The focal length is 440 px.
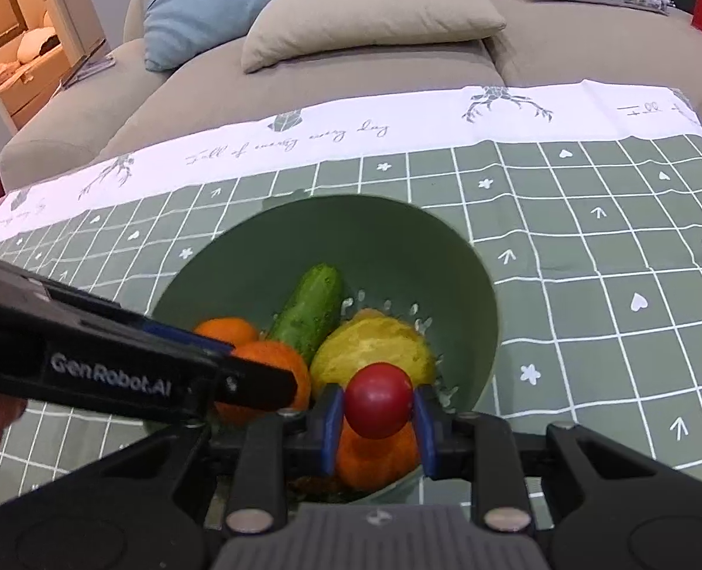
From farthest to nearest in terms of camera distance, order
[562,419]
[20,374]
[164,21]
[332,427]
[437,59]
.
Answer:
[164,21] → [437,59] → [562,419] → [332,427] → [20,374]

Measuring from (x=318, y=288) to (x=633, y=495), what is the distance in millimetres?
235

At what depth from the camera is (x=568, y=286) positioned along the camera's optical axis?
0.952ft

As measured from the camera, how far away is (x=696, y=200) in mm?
314

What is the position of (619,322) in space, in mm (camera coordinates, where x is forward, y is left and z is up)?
(262, -185, -26)

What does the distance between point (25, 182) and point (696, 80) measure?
1282mm

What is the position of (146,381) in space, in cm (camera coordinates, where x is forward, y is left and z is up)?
(10.5, 5.5, -2.5)

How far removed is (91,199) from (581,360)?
0.643 metres

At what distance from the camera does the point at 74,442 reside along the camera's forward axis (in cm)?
29.0

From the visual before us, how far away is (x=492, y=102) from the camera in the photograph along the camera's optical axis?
1.607 feet

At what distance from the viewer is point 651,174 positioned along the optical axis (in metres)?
0.350

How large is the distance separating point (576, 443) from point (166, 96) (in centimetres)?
91.2

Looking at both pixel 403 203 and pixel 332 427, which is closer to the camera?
pixel 332 427

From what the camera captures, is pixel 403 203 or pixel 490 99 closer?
pixel 403 203

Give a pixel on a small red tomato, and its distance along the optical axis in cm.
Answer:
(379,399), 14.0 cm

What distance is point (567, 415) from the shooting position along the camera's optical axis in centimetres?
23.1

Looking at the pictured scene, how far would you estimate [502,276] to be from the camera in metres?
0.306

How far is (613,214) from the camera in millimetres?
328
